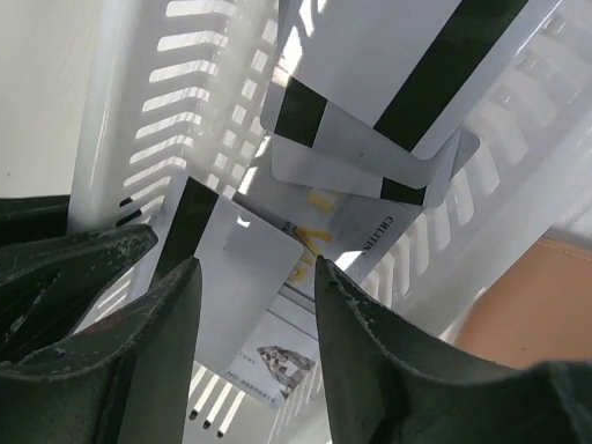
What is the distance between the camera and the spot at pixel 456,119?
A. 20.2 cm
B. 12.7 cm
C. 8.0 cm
B
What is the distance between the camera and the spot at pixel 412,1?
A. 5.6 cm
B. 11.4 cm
B
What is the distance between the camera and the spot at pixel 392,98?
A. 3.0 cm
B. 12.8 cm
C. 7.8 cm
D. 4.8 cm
B
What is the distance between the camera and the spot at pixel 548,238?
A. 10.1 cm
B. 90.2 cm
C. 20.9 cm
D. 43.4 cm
C
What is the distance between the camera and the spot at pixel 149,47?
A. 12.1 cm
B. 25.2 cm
A
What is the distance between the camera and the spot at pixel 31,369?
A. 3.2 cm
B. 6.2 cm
B
